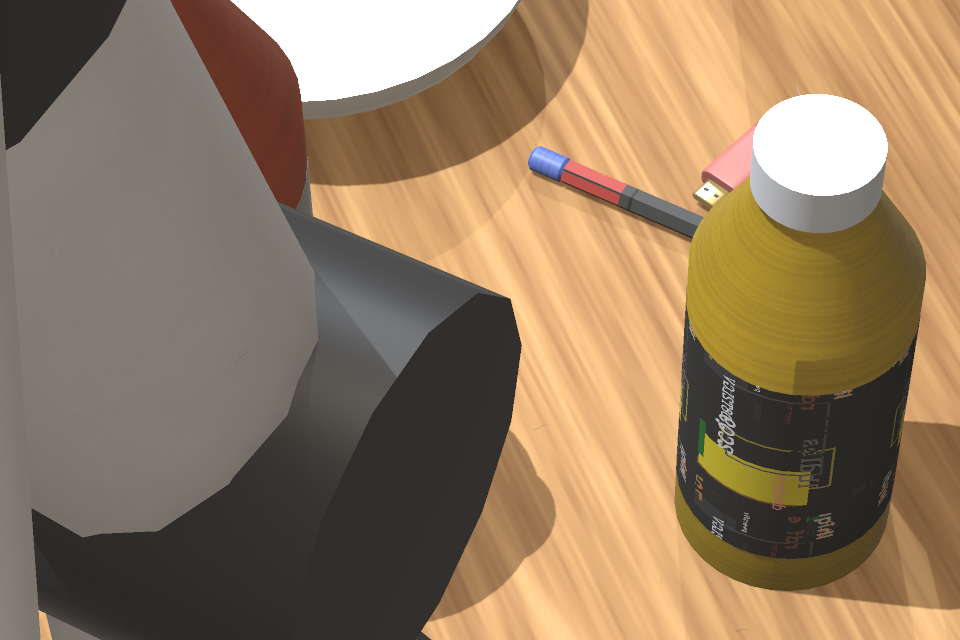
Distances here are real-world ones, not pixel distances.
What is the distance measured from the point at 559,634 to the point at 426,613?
0.165 meters

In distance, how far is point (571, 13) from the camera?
2.970 ft

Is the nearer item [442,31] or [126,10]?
[126,10]

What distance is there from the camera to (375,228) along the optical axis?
85.7 centimetres

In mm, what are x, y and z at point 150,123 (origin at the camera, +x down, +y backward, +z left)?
(-29, -450, 48)

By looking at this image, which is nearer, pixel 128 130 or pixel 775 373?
pixel 128 130

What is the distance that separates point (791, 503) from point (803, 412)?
0.125 feet

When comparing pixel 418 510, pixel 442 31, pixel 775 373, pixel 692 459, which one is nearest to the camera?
pixel 418 510

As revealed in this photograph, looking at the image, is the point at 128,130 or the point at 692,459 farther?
the point at 692,459

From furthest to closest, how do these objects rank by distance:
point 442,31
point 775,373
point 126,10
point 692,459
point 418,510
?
1. point 442,31
2. point 692,459
3. point 775,373
4. point 418,510
5. point 126,10

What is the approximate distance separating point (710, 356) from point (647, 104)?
0.575 feet

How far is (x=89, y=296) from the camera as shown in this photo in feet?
1.517

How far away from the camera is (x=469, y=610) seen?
30.72 inches

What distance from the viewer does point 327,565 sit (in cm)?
54.9

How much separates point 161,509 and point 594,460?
0.917ft

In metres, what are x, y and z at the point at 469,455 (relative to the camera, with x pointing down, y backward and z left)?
(0.026, -0.601, 0.002)

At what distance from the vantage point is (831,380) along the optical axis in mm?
711

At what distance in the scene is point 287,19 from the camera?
900mm

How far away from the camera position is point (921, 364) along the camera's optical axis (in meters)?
0.825

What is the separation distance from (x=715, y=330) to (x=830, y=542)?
82 mm

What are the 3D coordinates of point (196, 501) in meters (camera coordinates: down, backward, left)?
(0.032, -0.544, 0.050)

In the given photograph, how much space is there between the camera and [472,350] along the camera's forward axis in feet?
1.894

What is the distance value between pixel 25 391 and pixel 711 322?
26.0 cm
